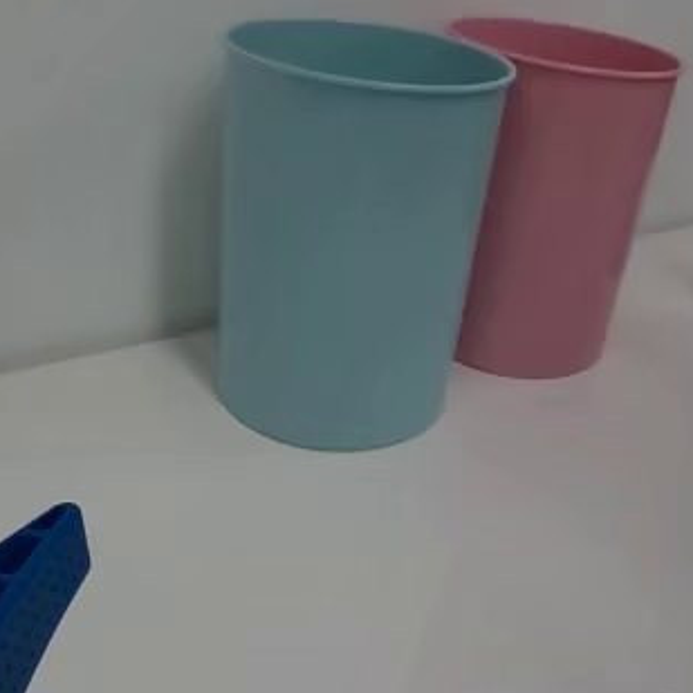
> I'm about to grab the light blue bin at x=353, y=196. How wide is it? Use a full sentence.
Width-wise, the light blue bin at x=353, y=196 comes in at 5.3 inches.
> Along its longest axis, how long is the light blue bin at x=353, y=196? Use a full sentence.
Based on the photo, the length of the light blue bin at x=353, y=196 is estimated at 10.1 inches.
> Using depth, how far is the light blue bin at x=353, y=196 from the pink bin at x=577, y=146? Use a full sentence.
Measured point to point, the light blue bin at x=353, y=196 and the pink bin at x=577, y=146 are 6.7 inches apart.
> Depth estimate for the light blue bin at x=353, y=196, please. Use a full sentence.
In this image, the depth of the light blue bin at x=353, y=196 is roughly 16.7 inches.
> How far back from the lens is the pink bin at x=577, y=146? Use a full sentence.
The pink bin at x=577, y=146 appears at a camera distance of 21.0 inches.
